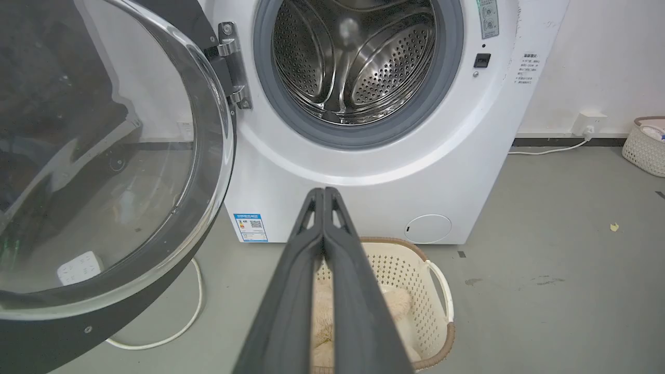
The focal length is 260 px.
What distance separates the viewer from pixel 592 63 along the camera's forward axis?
857mm

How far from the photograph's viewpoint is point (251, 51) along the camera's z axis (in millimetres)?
414

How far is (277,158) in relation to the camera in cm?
52.8

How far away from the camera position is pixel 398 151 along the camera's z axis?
515 millimetres

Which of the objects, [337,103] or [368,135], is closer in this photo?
[368,135]

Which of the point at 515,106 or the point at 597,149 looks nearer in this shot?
the point at 515,106

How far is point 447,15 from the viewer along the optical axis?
0.37 m

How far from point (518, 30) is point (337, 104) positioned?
0.53 meters

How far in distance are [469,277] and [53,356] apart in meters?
0.75

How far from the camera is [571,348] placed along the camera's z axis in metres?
0.48

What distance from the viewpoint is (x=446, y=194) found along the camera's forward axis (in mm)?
555

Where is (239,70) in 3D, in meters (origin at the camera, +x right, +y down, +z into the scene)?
(-0.152, -0.187, 0.428)

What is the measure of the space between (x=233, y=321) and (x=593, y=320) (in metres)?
0.80

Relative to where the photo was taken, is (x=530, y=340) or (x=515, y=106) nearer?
(x=515, y=106)

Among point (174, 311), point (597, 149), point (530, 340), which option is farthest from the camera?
point (597, 149)

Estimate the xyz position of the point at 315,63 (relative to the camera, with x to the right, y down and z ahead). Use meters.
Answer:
(-0.043, -0.351, 0.757)

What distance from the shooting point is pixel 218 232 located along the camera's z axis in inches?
30.11

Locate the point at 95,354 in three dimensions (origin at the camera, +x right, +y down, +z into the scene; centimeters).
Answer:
(-50.0, 37.2, 51.3)

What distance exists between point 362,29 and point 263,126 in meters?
0.42

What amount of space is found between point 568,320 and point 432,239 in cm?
32.9

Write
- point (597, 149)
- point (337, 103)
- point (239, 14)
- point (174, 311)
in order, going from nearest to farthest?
point (239, 14) → point (174, 311) → point (337, 103) → point (597, 149)

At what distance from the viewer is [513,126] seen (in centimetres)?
44.8

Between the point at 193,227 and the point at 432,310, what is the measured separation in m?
0.42
